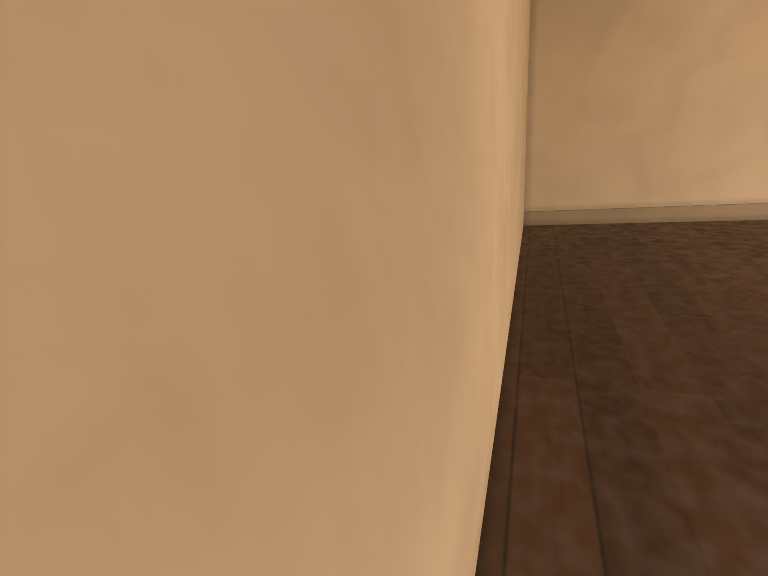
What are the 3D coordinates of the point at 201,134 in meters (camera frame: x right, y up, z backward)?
(-0.036, 0.030, -0.073)

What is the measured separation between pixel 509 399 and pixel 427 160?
32.41 inches

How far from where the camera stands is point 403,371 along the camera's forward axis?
0.648 feet

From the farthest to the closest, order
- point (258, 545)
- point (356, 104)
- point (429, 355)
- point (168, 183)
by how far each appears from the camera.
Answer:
point (429, 355) > point (356, 104) > point (258, 545) > point (168, 183)

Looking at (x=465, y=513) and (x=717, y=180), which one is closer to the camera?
(x=465, y=513)

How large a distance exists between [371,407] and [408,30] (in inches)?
7.22

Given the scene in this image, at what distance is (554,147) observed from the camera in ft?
7.530

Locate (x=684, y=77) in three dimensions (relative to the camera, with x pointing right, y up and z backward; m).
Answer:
(1.606, 1.125, -1.961)

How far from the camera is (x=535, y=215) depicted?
246.1 cm

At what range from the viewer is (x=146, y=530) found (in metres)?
0.065

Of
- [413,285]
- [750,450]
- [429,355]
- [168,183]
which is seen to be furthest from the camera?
[750,450]

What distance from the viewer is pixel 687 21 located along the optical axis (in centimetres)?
187.8

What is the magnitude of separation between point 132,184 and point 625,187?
272.3cm

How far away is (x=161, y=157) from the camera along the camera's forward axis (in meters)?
0.065

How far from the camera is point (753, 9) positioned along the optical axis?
178.2cm

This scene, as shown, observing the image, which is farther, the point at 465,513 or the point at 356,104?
the point at 465,513

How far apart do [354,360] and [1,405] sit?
102mm

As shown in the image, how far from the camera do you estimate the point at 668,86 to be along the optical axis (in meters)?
1.998

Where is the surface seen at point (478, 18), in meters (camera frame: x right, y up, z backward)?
(0.100, 0.284, -0.387)

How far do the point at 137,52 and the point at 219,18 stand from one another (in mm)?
24

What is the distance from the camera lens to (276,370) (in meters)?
0.097

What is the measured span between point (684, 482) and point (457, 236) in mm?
703

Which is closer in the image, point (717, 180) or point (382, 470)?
point (382, 470)
